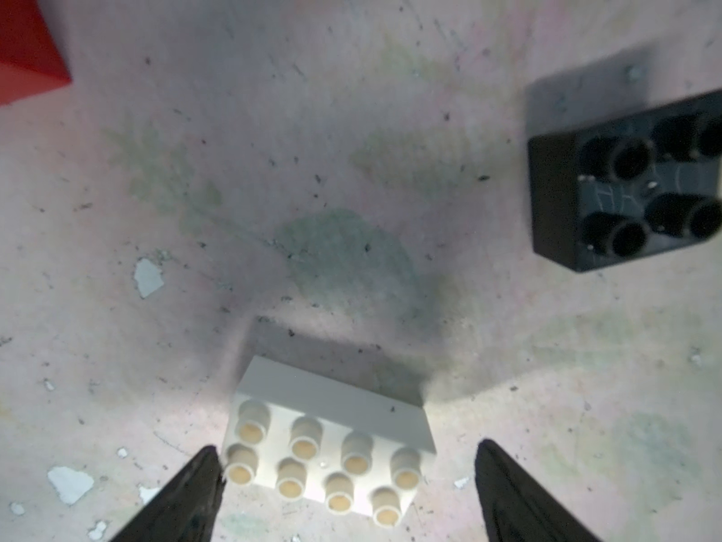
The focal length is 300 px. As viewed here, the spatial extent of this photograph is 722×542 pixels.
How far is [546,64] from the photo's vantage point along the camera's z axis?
83 millimetres

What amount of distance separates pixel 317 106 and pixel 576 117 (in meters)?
0.070

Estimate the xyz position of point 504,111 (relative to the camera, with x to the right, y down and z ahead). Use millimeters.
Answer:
(38, -40, 85)

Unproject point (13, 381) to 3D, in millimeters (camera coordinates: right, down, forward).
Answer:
(-129, 38, 103)

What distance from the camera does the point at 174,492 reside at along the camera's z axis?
6.9cm

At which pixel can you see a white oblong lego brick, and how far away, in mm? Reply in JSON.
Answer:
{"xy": [327, 446], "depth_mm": 90}

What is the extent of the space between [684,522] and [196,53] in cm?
23.9

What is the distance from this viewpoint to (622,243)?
7.9cm

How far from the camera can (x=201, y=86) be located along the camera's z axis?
0.262 ft

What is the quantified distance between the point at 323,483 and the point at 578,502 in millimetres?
110

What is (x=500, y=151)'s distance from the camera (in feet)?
0.289

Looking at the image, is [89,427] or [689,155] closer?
[689,155]

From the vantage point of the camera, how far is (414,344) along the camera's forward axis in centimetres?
10.4

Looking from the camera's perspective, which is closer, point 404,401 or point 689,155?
point 689,155

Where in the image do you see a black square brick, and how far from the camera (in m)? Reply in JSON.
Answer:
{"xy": [627, 184], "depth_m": 0.072}

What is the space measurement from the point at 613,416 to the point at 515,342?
49 mm

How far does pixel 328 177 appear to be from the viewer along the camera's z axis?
0.288 feet

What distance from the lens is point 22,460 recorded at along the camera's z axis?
4.46 inches
